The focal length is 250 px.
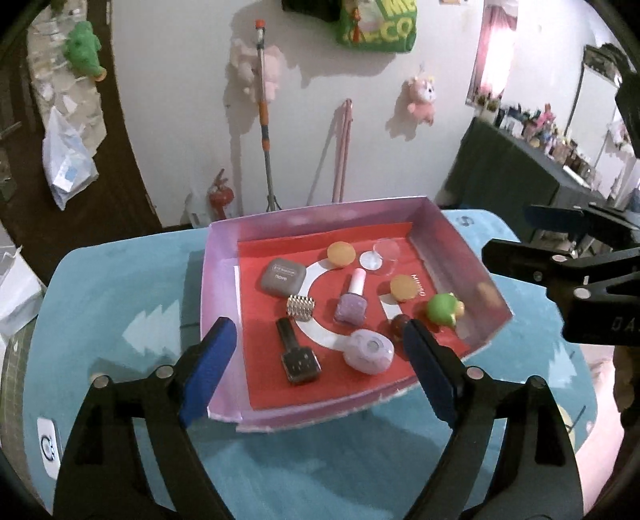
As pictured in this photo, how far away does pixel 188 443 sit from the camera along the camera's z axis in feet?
0.14

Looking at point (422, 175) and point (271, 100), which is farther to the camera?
point (422, 175)

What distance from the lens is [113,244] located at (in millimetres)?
339

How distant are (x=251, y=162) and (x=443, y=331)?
112.8 centimetres

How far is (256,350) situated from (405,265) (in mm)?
229

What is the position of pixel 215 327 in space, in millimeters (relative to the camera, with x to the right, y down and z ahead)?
(-44, 31, 98)

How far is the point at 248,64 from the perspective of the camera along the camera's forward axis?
2.335 ft

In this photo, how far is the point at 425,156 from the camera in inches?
49.37

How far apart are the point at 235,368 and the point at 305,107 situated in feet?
3.51

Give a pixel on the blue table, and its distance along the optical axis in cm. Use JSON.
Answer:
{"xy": [119, 320], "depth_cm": 25.1}

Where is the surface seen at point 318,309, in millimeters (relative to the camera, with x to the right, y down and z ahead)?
(1, 64, 289)

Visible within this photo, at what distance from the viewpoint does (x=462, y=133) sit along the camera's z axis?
1148 mm

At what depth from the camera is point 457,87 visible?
92.6 cm

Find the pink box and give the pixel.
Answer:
(218, 280)

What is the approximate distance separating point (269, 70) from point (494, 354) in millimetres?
1059

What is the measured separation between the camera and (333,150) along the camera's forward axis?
115.8cm

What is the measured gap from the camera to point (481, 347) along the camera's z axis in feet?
0.70

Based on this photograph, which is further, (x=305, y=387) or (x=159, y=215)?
(x=159, y=215)

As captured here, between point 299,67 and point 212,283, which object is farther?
point 299,67
